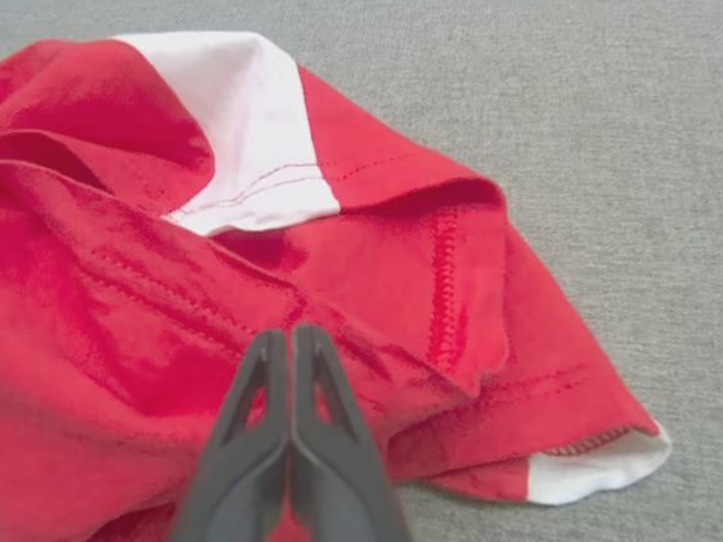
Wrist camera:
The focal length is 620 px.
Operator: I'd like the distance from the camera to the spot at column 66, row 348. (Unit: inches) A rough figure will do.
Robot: 5 in
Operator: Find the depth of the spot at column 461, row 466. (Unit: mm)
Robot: 140 mm
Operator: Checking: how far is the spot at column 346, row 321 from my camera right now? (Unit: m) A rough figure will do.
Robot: 0.12 m
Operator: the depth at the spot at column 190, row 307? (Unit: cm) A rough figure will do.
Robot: 12 cm
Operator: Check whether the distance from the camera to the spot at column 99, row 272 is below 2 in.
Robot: no
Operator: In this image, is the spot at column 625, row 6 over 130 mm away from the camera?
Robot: yes
